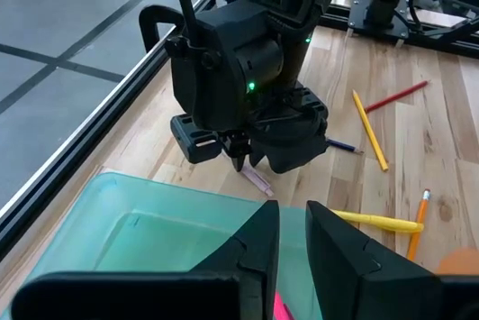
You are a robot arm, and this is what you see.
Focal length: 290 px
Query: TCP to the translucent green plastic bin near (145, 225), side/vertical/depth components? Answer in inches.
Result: left 6.1 / down 4.9 / forward 7.6
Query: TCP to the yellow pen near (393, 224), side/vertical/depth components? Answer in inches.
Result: right 5.3 / down 5.1 / forward 8.0
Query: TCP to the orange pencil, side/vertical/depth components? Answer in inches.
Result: right 6.4 / down 5.8 / forward 7.9
